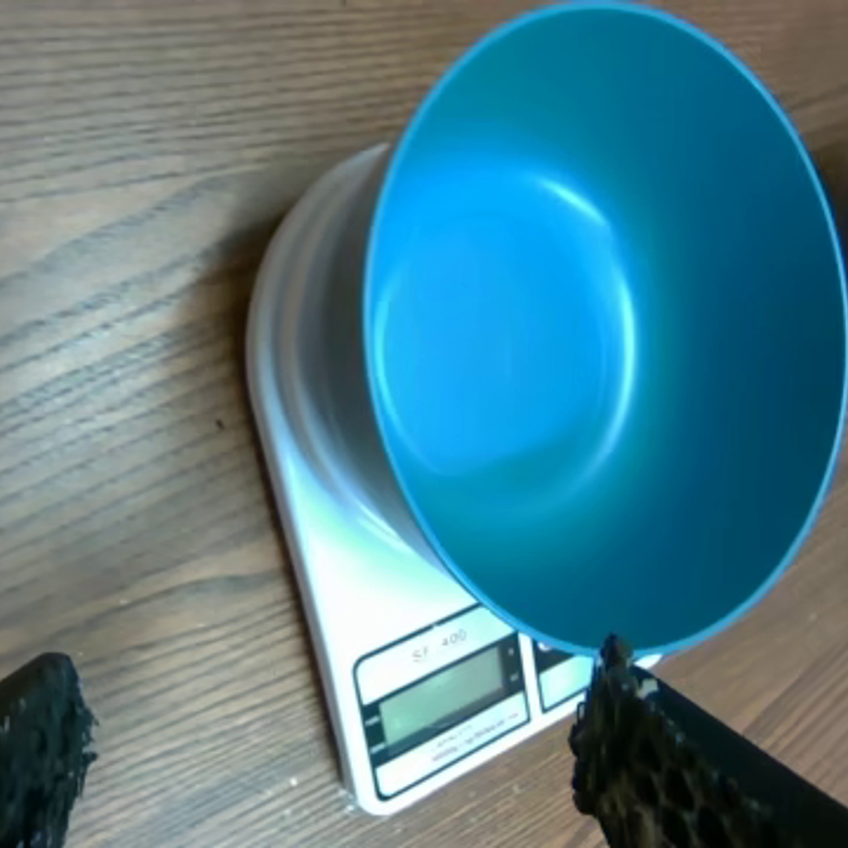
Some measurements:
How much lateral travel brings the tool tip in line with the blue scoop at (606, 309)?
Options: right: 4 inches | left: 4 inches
right: 4 inches

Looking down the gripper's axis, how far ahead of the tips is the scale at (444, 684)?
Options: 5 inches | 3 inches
5 inches

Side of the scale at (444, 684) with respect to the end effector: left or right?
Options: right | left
right

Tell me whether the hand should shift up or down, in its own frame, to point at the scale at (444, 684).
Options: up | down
down

